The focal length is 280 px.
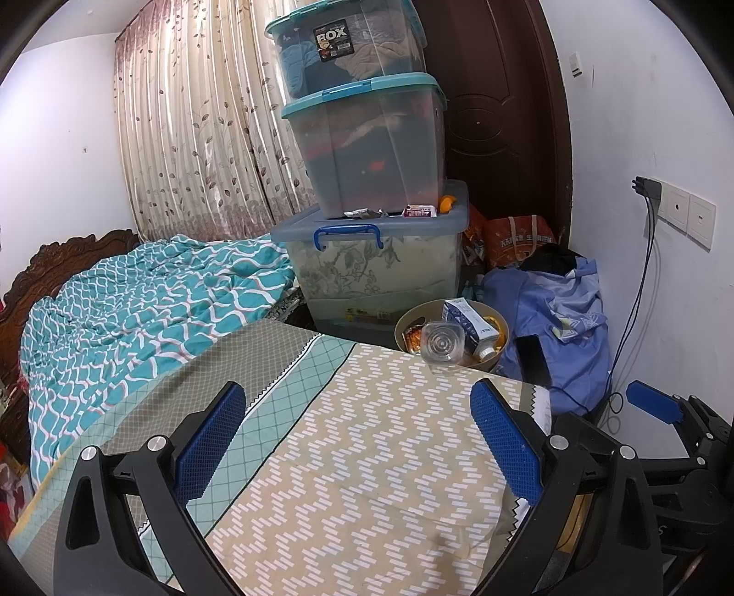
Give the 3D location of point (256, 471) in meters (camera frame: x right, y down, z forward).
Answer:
(-0.127, 0.206, 0.291)

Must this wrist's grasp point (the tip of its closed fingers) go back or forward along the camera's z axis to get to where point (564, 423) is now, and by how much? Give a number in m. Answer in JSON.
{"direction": "back", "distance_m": 0.021}

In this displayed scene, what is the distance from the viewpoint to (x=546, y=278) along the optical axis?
2.613ft

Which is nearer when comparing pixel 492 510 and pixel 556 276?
pixel 492 510

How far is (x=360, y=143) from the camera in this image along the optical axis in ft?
1.76

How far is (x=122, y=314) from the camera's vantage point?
0.92 meters

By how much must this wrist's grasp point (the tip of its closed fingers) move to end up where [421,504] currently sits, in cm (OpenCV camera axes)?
(6.5, 16.8, 10.0)

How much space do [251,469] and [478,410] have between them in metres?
0.31

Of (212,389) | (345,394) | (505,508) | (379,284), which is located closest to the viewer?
(505,508)

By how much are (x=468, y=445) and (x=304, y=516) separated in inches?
7.87

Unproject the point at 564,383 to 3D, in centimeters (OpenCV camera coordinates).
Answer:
(52.5, 19.6, 55.5)

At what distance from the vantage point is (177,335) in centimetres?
62.6

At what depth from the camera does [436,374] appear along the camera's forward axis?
387 millimetres

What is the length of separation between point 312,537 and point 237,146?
1592 mm

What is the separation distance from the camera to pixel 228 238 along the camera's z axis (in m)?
1.60

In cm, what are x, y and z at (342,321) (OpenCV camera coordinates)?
(-4.3, 4.0, 75.2)

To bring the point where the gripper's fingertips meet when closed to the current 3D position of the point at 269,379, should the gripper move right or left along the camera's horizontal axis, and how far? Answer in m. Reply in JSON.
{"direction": "left", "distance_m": 0.151}

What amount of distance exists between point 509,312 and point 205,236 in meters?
1.78

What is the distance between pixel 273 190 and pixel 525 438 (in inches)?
58.82

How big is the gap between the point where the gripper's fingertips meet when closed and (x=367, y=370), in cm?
30.3

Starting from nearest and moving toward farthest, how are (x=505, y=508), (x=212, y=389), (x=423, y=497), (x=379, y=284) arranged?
1. (x=505, y=508)
2. (x=423, y=497)
3. (x=212, y=389)
4. (x=379, y=284)

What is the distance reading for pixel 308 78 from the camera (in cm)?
53.3

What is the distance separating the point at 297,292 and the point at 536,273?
2.624ft

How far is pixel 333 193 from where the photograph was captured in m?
0.63

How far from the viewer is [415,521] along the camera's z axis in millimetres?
212

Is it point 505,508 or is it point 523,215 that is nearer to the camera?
point 505,508
